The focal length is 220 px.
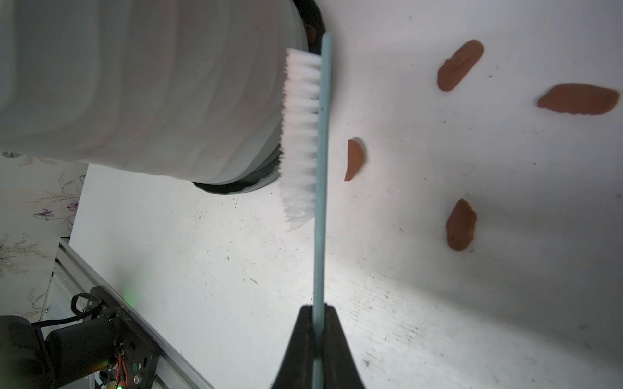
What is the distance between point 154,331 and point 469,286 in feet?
1.17

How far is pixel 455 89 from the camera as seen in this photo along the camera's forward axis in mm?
162

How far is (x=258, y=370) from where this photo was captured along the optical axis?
8.23 inches

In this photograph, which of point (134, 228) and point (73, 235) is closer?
point (134, 228)

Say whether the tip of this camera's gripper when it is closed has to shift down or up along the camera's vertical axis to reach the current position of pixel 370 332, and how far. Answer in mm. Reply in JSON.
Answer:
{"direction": "down", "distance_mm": 49}

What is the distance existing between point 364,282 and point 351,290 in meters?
0.01

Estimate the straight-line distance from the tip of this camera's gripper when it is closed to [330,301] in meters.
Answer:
0.10

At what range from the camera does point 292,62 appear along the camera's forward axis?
9.3 cm

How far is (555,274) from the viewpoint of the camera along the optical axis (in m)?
0.13

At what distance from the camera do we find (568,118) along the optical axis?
133 millimetres

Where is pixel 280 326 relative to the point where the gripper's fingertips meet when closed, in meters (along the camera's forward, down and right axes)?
(0.108, 0.065, -0.029)

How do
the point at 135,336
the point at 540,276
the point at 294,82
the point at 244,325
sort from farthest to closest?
the point at 135,336 > the point at 244,325 > the point at 540,276 > the point at 294,82

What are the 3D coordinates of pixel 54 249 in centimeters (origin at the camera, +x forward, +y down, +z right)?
(45.2, 10.7, -53.2)

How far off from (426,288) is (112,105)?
0.21 m

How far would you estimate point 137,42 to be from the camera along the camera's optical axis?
10.4cm

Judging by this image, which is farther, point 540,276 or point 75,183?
point 75,183

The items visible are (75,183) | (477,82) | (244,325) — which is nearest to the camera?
(477,82)

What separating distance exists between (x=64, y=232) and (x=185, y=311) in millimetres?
420

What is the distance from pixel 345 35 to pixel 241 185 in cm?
16.9

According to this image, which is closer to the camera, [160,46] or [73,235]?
[160,46]

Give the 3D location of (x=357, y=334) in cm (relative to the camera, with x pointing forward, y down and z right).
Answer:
(17.2, 10.3, 3.6)

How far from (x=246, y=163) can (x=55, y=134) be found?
4.39 inches

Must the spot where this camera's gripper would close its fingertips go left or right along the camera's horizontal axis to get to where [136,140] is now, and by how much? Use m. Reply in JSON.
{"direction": "left", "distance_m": 0.105}

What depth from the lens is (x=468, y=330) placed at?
14.3 cm

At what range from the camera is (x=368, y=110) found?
0.622 feet

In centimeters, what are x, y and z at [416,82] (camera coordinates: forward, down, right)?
(17.5, -8.4, 8.4)

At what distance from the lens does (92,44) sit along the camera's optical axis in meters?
0.09
